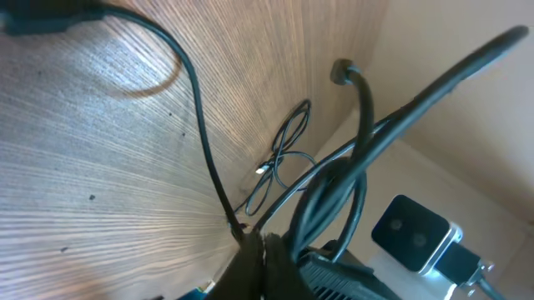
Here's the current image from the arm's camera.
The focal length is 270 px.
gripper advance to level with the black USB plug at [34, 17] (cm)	6.2
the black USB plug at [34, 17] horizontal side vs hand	left
